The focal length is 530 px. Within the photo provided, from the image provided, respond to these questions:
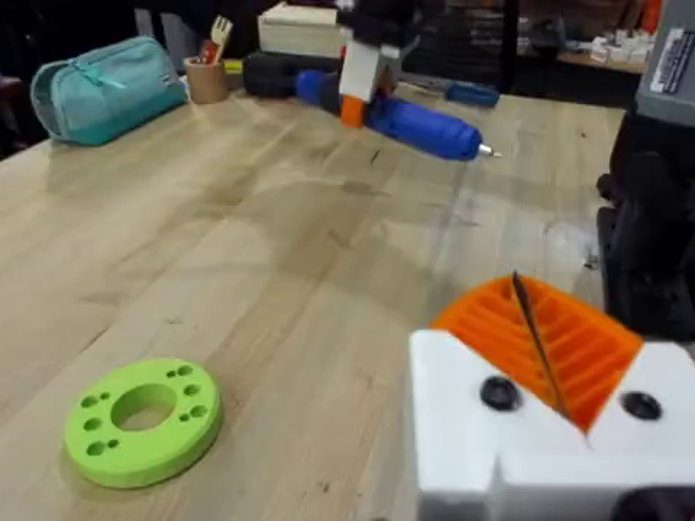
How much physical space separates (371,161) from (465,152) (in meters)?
0.18

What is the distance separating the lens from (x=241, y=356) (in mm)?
396

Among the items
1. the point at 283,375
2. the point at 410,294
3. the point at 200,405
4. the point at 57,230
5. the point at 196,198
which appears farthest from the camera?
the point at 196,198

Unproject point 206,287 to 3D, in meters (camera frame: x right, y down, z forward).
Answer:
(-0.121, 0.023, 0.465)

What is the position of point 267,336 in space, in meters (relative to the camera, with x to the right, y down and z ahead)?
(-0.062, 0.059, 0.413)

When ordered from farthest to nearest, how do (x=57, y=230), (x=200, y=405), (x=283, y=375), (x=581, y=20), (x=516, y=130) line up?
(x=581, y=20) > (x=516, y=130) > (x=57, y=230) > (x=283, y=375) > (x=200, y=405)

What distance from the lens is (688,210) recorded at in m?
0.41

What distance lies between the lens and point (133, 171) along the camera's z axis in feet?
2.14

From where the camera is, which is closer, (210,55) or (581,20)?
(210,55)

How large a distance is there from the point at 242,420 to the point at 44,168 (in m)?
0.48

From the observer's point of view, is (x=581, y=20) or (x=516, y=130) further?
(x=581, y=20)

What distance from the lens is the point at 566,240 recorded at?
1.714ft

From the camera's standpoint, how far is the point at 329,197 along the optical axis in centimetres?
59.7

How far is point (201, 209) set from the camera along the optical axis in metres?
0.58

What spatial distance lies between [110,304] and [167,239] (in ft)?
0.33

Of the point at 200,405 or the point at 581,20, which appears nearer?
the point at 200,405

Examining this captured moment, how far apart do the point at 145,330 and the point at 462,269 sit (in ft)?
0.90

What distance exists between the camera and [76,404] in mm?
336

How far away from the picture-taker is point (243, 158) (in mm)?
684

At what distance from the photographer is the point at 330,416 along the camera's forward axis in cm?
34.9

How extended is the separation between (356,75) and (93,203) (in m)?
0.32

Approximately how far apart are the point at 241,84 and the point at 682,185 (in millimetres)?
714

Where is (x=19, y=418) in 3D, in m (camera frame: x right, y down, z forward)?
(-0.210, 0.102, 0.354)
